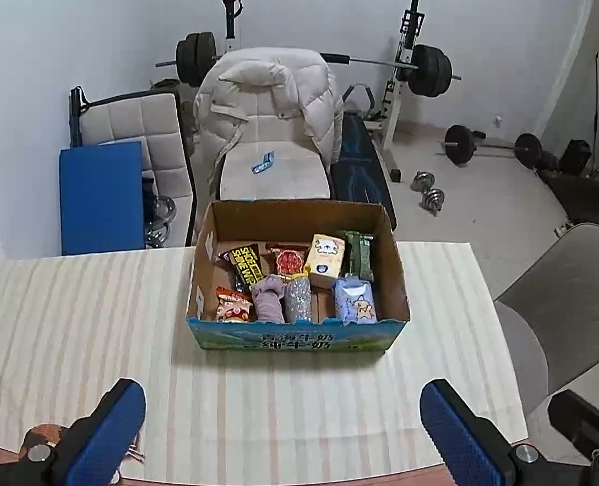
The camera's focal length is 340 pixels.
- Can you tell if the point at <43, 436> is closer to the camera than the cream striped tablecloth at <70, 349>?
- Yep.
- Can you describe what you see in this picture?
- An open cardboard box of packaged snacks and other small items sits on a cloth-covered table, with a chair and weightlifting gear behind it.
- Out of the point at <297, 299> and the point at <337, 219>, which one is the farther away? Tell me briefly.
- The point at <337, 219> is farther.
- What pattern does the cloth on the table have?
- Pale stripes
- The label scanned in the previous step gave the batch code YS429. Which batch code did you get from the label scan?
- YS429
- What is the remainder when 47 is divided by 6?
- 5
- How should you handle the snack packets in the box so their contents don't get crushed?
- Grip them gently
